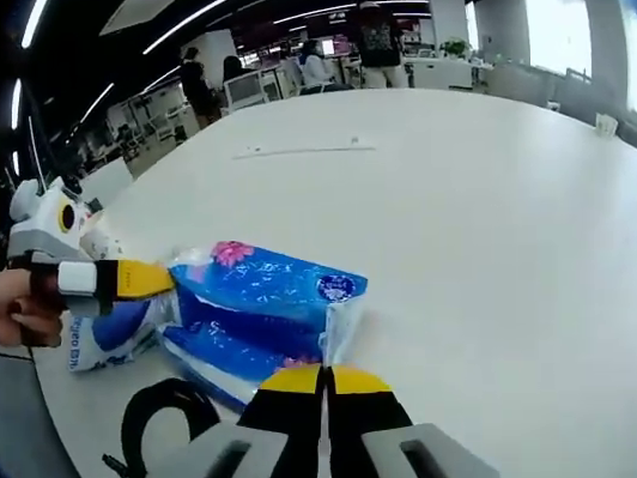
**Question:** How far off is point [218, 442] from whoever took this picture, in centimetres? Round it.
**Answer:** roughly 5 centimetres

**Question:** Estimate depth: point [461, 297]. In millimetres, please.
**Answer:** roughly 165 millimetres

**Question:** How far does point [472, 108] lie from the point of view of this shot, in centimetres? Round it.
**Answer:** roughly 52 centimetres

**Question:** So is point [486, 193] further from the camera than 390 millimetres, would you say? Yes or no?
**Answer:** no

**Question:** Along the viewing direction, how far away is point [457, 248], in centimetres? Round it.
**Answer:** roughly 20 centimetres

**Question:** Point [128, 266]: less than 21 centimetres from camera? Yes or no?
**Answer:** yes

